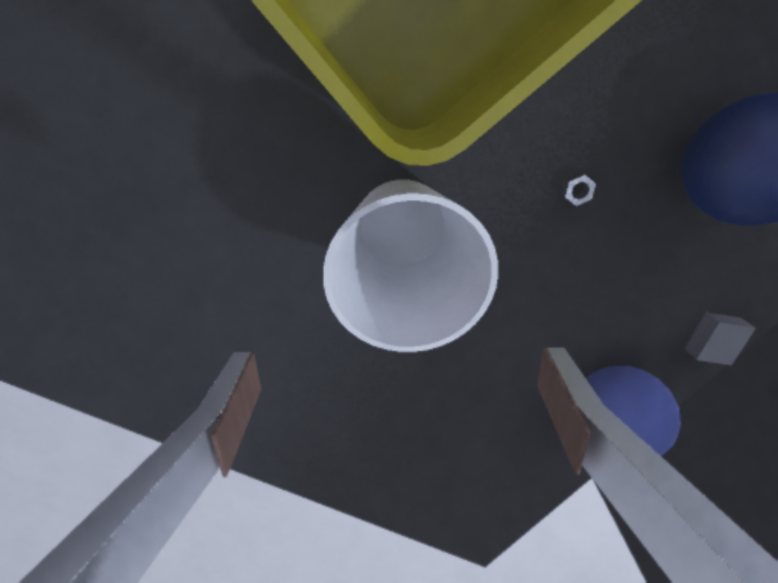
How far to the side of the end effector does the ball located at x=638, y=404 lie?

About 156 mm right.

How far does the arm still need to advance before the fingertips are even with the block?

The block: 128 mm.

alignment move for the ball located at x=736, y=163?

Needs 164 mm right and 57 mm up to point at the ball located at x=736, y=163.

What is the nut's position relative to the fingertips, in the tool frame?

114 mm right, 29 mm up and 135 mm forward, relative to the hand.

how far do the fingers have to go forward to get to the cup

Estimated 126 mm.

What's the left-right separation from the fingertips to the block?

It's 227 mm right.

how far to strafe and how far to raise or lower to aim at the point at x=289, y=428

Adjust 84 mm left and 162 mm down.

